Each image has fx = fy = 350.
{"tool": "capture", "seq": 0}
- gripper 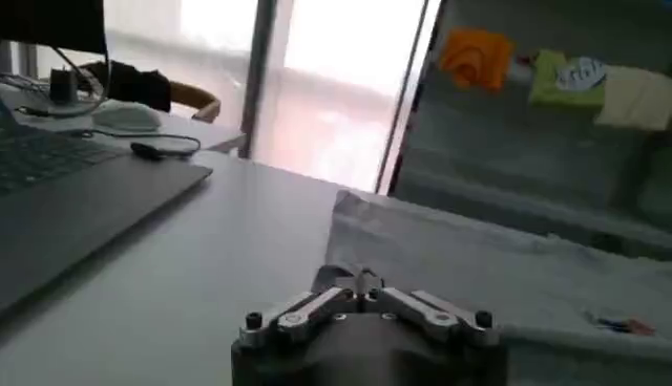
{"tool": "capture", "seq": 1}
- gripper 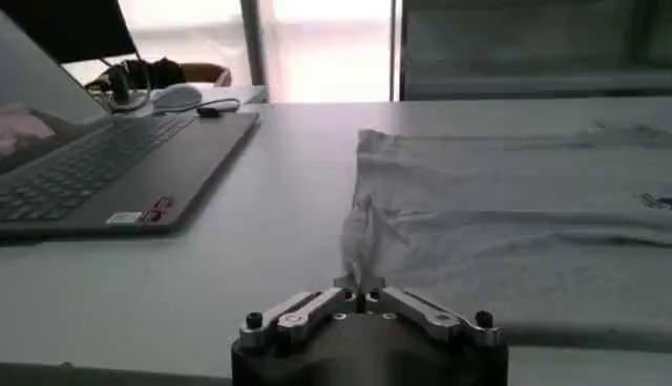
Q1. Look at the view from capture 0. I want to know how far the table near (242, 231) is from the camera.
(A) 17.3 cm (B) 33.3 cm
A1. (B) 33.3 cm

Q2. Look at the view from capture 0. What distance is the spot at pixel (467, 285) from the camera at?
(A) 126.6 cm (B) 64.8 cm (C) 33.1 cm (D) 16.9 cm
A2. (C) 33.1 cm

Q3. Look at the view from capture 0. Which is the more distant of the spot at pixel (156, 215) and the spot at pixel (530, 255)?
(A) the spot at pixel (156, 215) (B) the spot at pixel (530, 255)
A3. (B) the spot at pixel (530, 255)

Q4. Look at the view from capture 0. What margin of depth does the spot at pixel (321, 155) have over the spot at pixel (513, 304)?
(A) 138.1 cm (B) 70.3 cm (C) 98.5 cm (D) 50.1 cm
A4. (A) 138.1 cm

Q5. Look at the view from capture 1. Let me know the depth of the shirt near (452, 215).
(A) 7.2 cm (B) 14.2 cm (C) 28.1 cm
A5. (C) 28.1 cm

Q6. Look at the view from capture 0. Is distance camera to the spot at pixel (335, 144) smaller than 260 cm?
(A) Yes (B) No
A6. (A) Yes

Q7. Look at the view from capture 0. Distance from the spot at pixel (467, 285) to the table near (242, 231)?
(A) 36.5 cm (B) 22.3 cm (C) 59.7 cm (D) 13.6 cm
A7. (B) 22.3 cm

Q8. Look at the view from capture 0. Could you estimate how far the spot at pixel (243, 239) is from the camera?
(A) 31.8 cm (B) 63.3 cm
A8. (A) 31.8 cm

